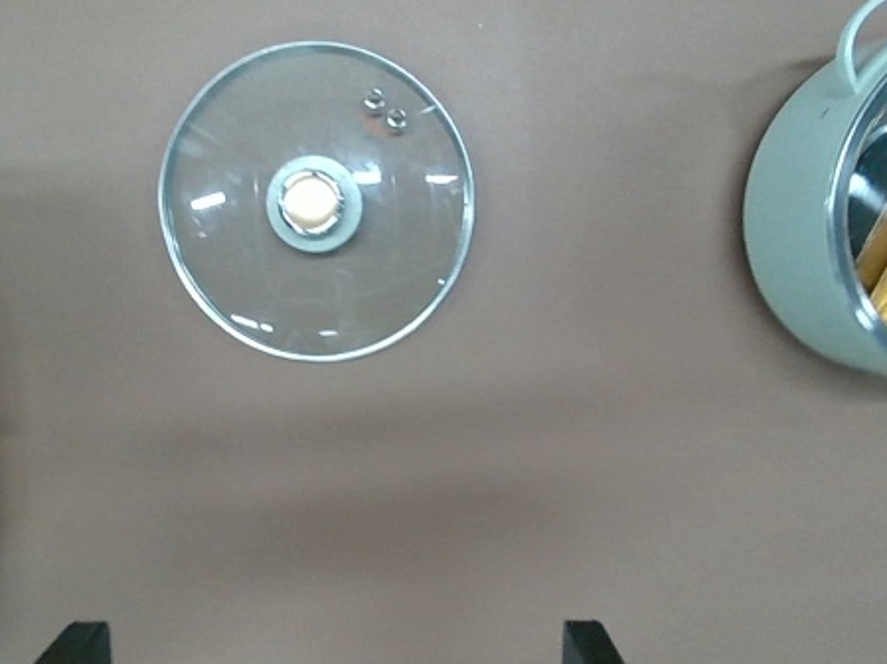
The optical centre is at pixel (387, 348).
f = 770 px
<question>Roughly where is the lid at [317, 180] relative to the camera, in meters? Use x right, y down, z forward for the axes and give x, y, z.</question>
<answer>(-0.050, -0.118, 0.539)</answer>
